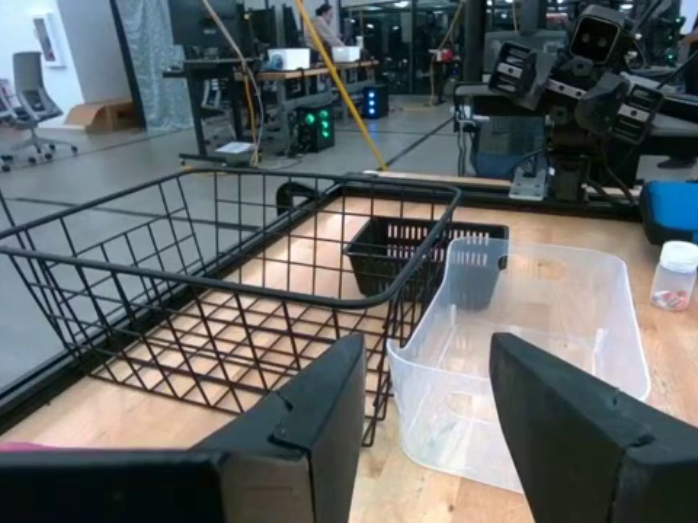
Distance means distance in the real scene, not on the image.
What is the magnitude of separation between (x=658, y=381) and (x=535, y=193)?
0.433 m

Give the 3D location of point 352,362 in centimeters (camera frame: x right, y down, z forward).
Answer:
(0.1, 1.9, 8.7)

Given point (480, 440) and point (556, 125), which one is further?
point (556, 125)

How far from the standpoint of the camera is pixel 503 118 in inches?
44.39

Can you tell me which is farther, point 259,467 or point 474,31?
point 474,31

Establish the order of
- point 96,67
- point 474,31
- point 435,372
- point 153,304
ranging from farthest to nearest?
point 96,67 → point 474,31 → point 153,304 → point 435,372

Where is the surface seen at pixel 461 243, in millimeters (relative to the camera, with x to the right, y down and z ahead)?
(95, -15, 390)

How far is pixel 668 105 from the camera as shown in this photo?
3.704 ft

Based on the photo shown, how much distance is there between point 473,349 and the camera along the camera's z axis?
15.12 inches

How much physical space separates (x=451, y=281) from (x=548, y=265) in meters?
0.082

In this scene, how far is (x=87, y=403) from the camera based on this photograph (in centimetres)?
35.6

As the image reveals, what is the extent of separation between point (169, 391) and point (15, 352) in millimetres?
1778

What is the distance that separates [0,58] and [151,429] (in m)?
5.712

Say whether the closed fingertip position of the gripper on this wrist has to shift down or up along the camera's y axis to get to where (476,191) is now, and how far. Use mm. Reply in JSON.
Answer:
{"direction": "up", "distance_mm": 135}

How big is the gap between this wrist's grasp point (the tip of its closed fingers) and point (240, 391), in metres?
0.277

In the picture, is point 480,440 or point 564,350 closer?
point 480,440

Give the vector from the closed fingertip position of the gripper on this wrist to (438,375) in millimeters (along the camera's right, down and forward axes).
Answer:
(27, 38, 128)

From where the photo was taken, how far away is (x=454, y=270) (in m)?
0.398

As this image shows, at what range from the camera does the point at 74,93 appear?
5075mm

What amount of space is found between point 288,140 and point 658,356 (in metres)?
4.409

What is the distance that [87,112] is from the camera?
5159mm

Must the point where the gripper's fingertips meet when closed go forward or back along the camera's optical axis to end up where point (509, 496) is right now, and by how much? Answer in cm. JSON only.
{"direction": "forward", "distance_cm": 14.8}

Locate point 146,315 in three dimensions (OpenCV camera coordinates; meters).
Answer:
(-0.183, 0.050, 0.442)

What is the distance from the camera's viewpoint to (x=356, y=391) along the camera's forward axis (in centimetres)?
8.6

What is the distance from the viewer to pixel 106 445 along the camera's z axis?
31.7cm

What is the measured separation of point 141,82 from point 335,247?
5.214 meters

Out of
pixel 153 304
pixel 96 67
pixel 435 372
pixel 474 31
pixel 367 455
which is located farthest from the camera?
pixel 96 67
